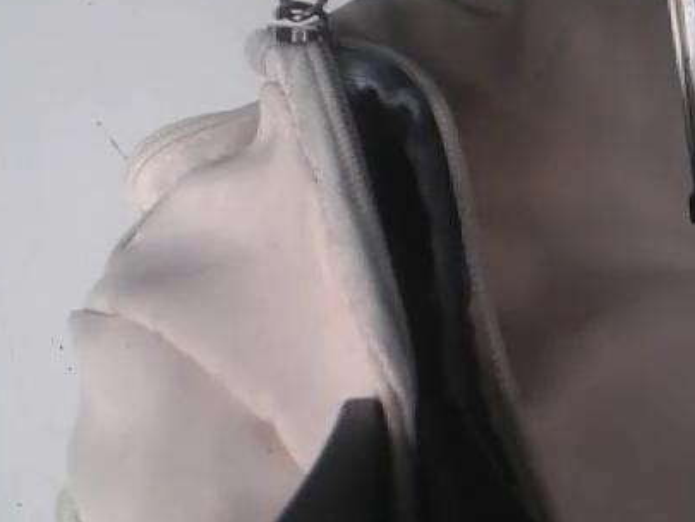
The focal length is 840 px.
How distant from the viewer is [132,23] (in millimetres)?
448

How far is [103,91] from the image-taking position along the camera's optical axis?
1.423 feet

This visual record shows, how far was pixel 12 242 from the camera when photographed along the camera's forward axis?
16.22 inches

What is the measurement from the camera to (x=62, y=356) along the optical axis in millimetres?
385

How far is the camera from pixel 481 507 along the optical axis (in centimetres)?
8.8

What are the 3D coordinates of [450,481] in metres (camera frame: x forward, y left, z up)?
(0.093, -0.011, -0.024)

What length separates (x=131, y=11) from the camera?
451 mm

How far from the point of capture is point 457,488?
0.092 metres

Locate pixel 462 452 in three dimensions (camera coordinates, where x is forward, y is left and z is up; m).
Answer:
(0.099, -0.014, -0.023)

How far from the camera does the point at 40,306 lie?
397 mm

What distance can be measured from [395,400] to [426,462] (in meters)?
0.015

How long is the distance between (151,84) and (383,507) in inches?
14.62

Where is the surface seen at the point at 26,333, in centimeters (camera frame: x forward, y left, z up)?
(39.3, 14.5, -3.3)

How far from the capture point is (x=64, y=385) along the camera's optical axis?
1.247ft
